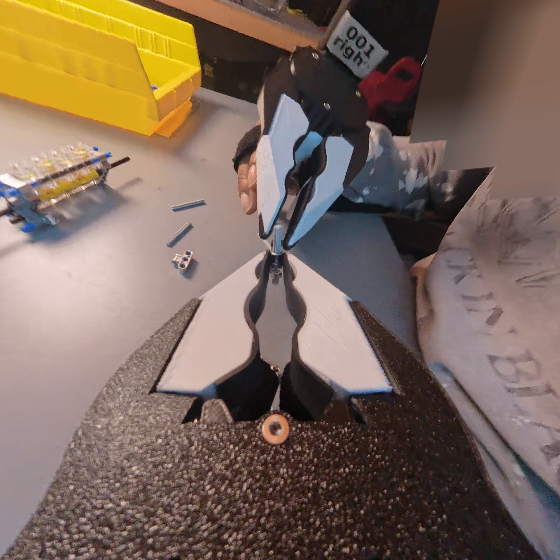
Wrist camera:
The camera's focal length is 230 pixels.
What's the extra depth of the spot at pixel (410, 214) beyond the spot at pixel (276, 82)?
0.220 m
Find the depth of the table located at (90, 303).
0.177 m
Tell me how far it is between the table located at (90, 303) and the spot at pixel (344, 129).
0.236 m
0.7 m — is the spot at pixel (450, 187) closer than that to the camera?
yes
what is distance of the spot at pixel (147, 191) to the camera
0.271 m
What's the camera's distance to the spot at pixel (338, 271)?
0.273 m
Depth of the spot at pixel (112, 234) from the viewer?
0.221 m
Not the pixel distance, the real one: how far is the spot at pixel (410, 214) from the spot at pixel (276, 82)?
0.309 m
